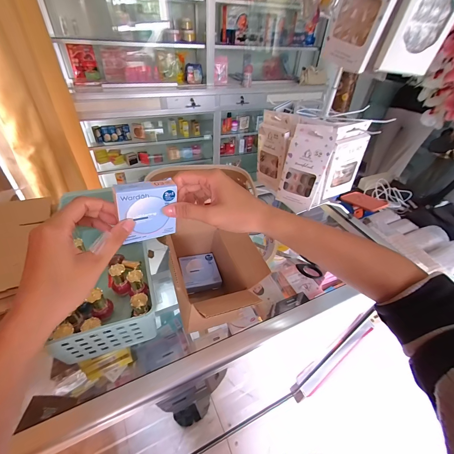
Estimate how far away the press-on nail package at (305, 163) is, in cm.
42.5
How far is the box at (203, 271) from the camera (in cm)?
41.7
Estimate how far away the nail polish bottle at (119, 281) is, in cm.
37.8
